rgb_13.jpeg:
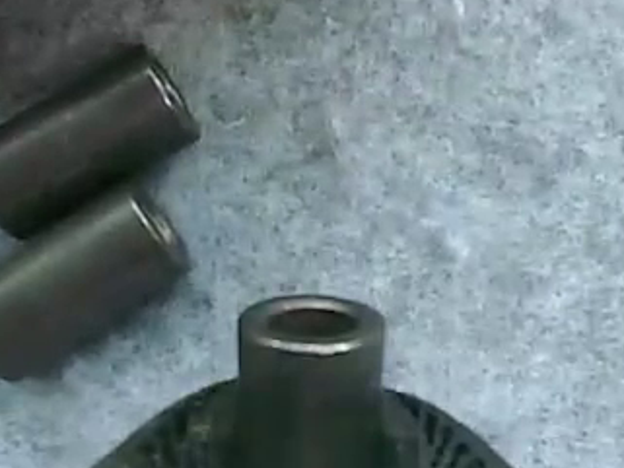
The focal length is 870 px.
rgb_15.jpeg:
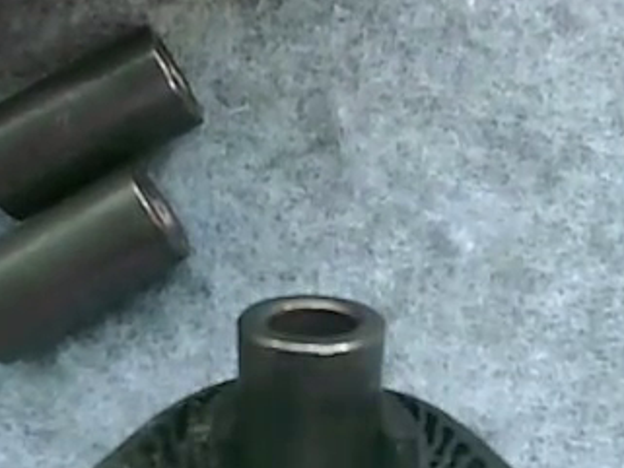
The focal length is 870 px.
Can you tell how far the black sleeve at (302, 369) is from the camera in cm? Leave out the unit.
10.6

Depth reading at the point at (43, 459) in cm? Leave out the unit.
15.0

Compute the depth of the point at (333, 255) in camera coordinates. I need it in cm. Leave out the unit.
14.7

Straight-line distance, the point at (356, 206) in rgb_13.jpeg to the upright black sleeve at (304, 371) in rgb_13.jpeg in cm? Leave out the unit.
5.0

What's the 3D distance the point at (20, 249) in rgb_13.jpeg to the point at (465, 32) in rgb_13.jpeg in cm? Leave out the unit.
8.1

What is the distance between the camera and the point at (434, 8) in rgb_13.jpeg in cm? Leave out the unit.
15.1

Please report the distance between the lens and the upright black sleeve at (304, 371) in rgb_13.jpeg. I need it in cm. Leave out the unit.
10.5

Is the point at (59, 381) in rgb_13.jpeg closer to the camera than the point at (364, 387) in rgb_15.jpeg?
no

